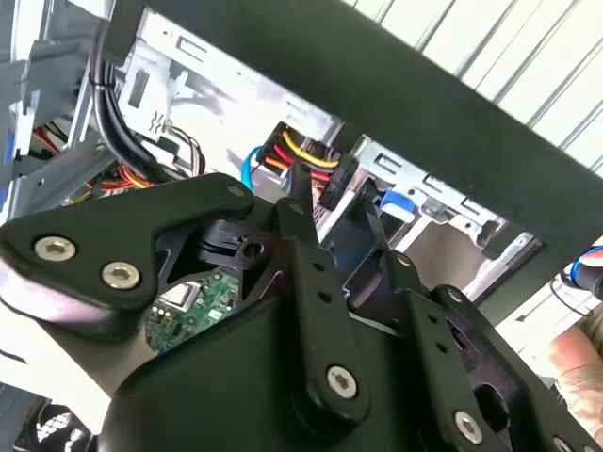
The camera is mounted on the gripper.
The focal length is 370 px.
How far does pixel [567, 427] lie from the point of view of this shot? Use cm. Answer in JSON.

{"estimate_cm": 8.2}

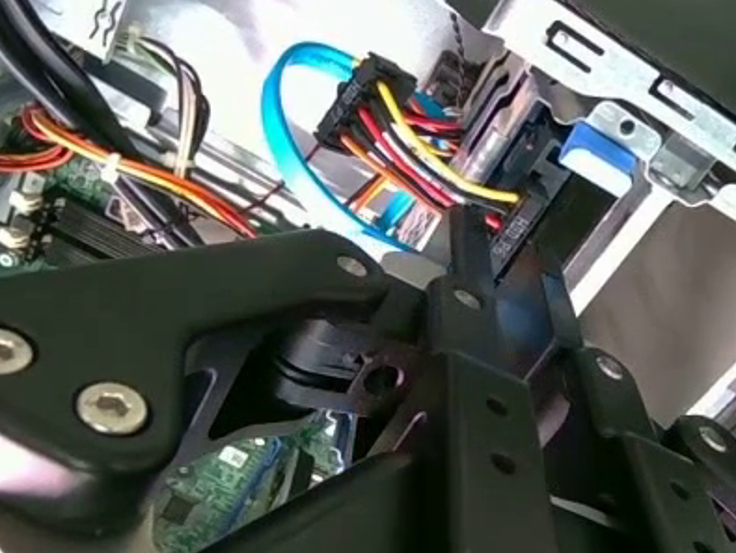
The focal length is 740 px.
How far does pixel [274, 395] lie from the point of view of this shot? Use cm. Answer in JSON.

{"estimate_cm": 11.1}

